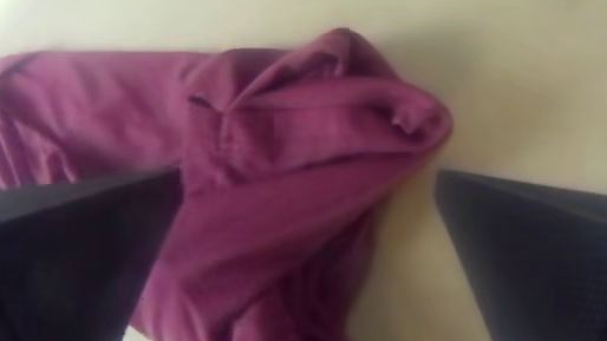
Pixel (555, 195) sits six centimetres from the camera.
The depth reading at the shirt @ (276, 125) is twenty-three centimetres.
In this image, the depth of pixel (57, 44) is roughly thirty-seven centimetres.
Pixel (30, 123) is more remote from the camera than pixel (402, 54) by eight centimetres.
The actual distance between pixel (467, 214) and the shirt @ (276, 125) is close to fifteen centimetres.
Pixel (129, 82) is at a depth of thirty-one centimetres.
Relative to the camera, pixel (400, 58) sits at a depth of twenty-six centimetres.
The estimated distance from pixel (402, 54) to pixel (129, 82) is twenty-two centimetres.
